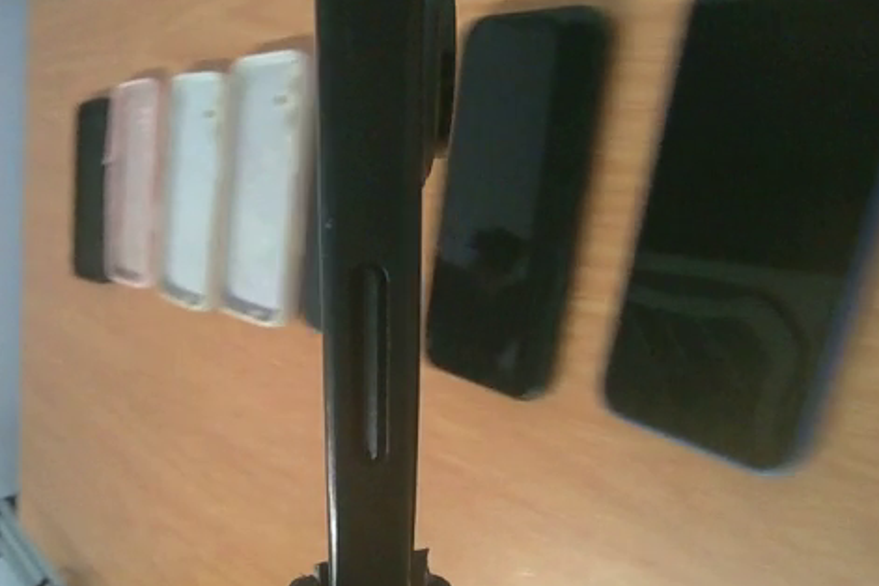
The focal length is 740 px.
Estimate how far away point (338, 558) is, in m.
0.073
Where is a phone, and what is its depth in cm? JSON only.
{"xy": [807, 56], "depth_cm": 20.6}
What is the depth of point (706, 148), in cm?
22.9
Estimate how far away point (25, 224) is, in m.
0.799
